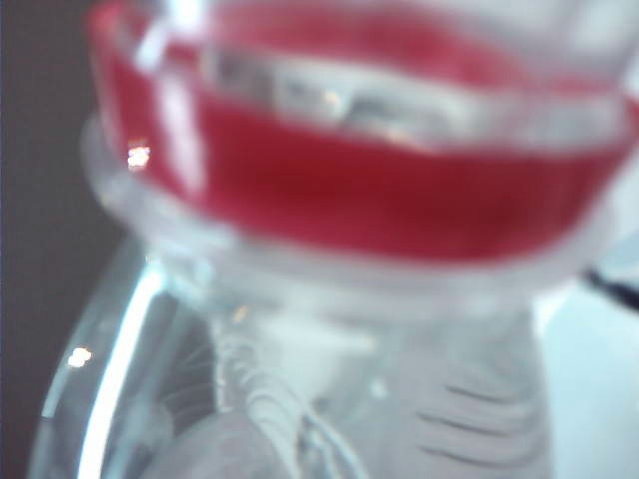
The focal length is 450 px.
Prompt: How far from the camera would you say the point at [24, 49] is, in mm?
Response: approx. 376 mm

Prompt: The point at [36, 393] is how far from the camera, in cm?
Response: approx. 38.2 cm

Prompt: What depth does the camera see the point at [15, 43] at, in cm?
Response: approx. 37.3 cm

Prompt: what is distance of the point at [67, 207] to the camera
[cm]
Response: approx. 38.9 cm

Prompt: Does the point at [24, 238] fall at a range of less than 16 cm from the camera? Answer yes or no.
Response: no

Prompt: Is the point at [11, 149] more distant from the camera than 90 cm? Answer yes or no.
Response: no

